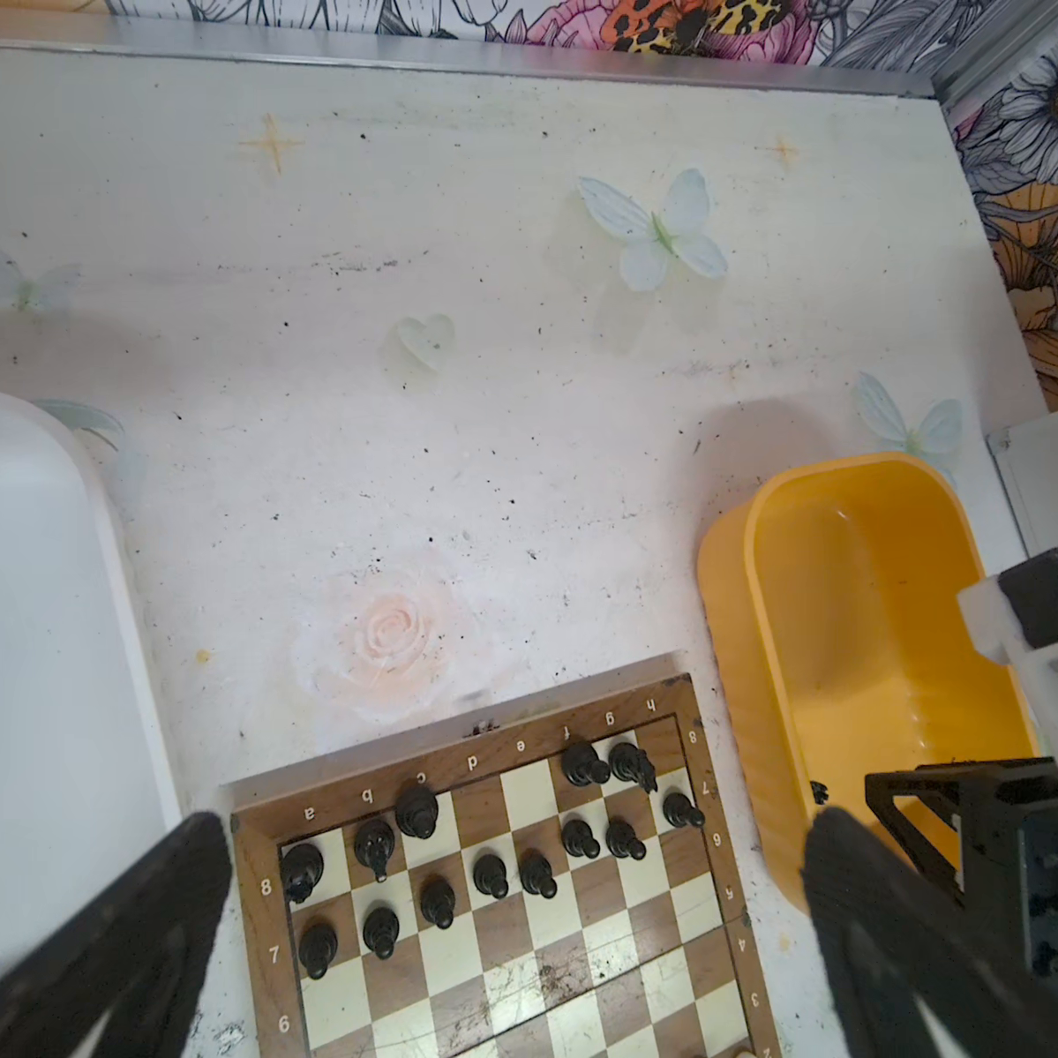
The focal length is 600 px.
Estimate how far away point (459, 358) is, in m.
0.35
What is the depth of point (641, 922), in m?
0.30
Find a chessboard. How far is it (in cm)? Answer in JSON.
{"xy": [491, 891], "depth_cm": 27.7}
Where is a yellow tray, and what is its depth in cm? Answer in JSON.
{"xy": [838, 564], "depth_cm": 39.7}
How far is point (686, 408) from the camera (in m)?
0.39
